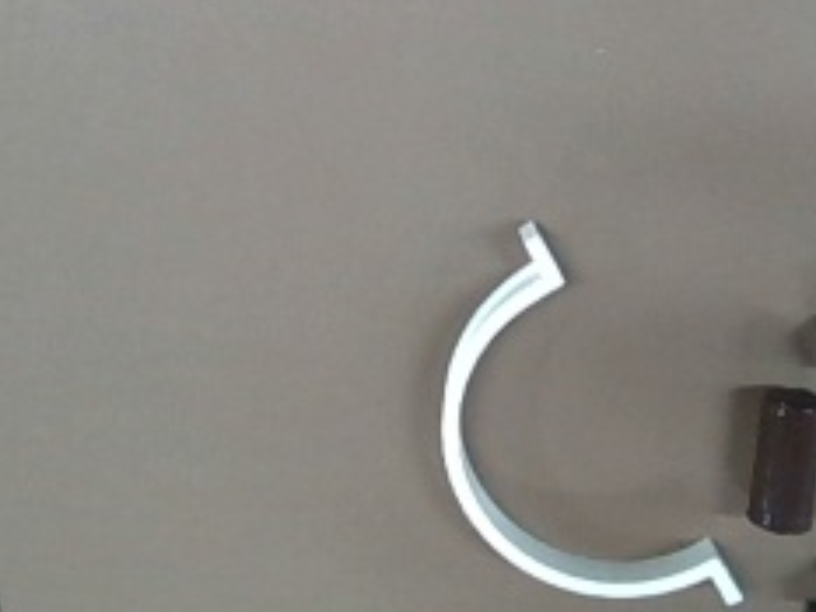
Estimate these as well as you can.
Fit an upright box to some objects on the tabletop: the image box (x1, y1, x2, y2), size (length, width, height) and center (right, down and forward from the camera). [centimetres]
1. white curved plastic part: [441, 224, 742, 605]; [19.6, 9.3, 2.0]; [6.6, 6.8, 62.9] cm

